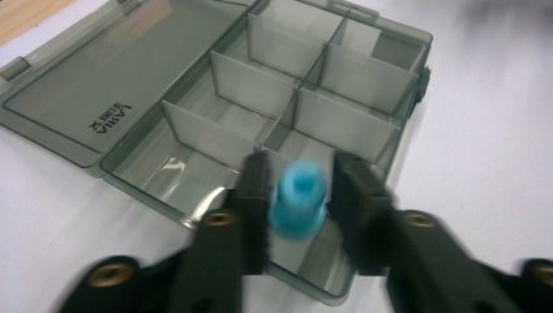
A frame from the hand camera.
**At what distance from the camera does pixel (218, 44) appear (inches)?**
Roughly 7.5in

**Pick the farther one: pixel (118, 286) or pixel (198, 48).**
Pixel (198, 48)

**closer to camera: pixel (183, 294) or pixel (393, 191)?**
Pixel (183, 294)

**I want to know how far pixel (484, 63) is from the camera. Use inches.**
Roughly 10.2in

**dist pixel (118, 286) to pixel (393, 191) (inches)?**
Roughly 6.8in

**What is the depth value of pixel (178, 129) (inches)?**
Roughly 7.0in

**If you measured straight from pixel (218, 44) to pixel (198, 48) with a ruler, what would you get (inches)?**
Roughly 2.4in

